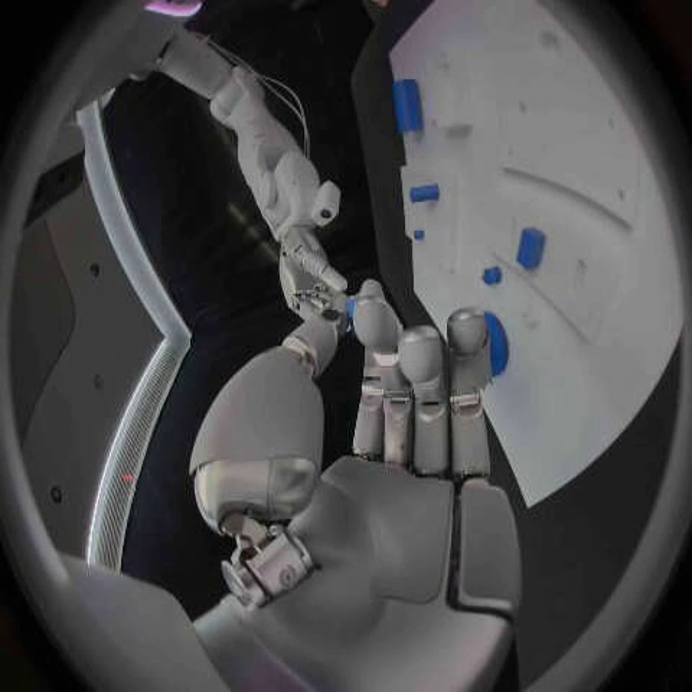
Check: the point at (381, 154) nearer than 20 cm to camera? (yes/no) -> no
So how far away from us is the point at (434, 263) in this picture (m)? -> 0.287 m
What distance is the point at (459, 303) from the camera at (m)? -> 0.249 m
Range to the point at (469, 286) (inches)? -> 8.4 in
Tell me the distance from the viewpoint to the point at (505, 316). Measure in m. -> 0.159 m
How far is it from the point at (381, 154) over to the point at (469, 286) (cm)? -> 37.5 cm
